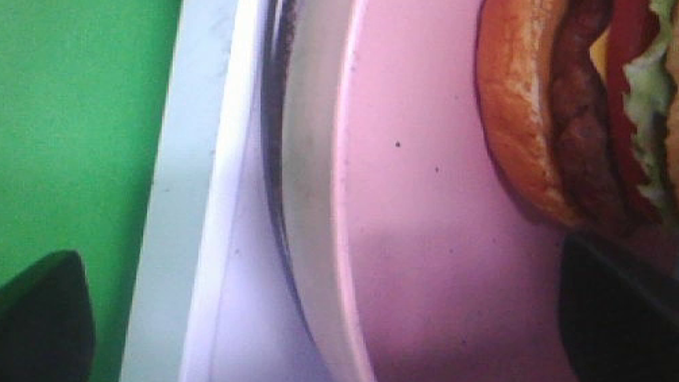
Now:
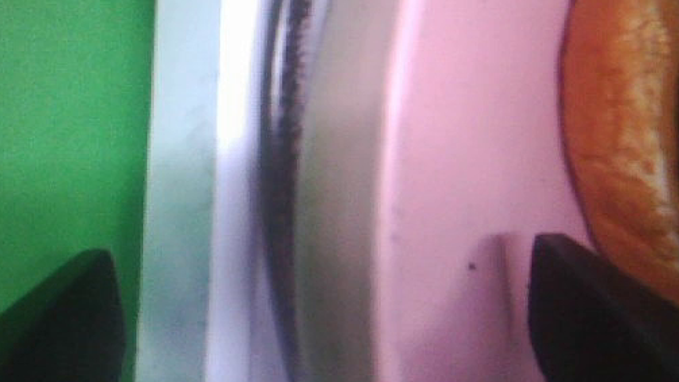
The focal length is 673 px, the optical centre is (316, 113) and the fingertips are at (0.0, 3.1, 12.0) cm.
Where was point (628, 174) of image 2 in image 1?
[513, 92]
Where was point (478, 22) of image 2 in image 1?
out of view
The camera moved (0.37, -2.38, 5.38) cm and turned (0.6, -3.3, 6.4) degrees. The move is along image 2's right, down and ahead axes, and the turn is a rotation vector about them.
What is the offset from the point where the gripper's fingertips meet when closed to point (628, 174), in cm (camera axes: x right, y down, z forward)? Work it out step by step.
Match in image 1: (513, 92)
Lens distortion: small
Without the rotation = (513, 92) rotated by (-0.6, 3.3, -6.4) degrees = (552, 74)
Parallax in y = 74 - 174 = -100 px
Pixels from centre = 74 - 113 = -39 px
Depth = (focal length × move down - pixels from centre × move ahead) / parallax = (673 × (-2.38) - (-39) × 5.38) / (-100) = (-1601.74 - (-209.82)) / (-100) = -1391.92 / (-100) = 13.9 cm
Right of the camera = (x - centre x) × depth / focal length = (628 - 316) × 13.9 / 673 = 6.4 cm
Down from the camera = (y - centre y) × depth / focal length = (174 - 113) × 13.9 / 673 = 1.3 cm
From the fingertips = (right, down, depth) - fingertips = (6.4, 1.3, 13.9) - (0.0, 3.1, 12.0) = (6.4, -1.8, 1.9) cm
Would closing now pinch that exact spot? no
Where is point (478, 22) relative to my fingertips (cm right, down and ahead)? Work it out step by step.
Match in image 1: out of view, so can't triangulate
Depth by eye ≈ 13.8 cm
Right of the camera = (x - centre x) × depth / focal length = (478 - 316) × 13.8 / 673 = 3.3 cm
Down from the camera = (y - centre y) × depth / focal length = (22 - 113) × 13.8 / 673 = -1.9 cm
From the fingertips = (right, down, depth) - fingertips = (3.3, -1.9, 13.8) - (0.0, 3.1, 12.0) = (3.3, -5.0, 1.8) cm
Would closing now pinch that exact spot? no
